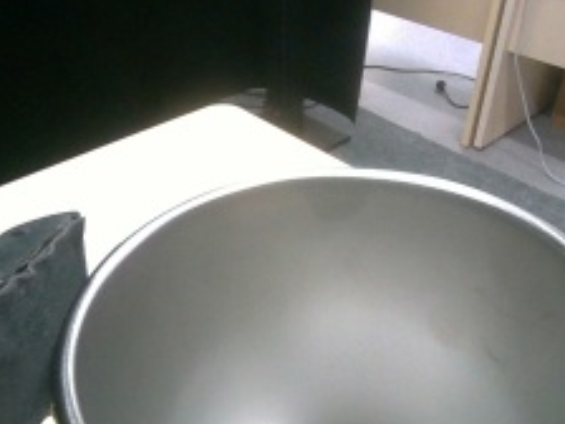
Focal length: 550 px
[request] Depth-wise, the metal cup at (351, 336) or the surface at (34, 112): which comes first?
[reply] the metal cup at (351, 336)
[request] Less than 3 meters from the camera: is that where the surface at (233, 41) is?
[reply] yes
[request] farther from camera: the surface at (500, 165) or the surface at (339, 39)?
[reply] the surface at (500, 165)
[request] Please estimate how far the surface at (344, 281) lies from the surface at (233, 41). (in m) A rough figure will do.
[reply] about 1.1 meters
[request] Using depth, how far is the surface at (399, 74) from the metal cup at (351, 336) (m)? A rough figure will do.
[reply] about 2.2 meters
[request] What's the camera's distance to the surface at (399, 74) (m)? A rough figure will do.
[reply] about 2.2 meters
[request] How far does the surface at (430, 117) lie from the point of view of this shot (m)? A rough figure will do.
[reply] about 2.0 meters
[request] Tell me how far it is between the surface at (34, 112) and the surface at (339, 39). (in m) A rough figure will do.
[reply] about 0.8 meters
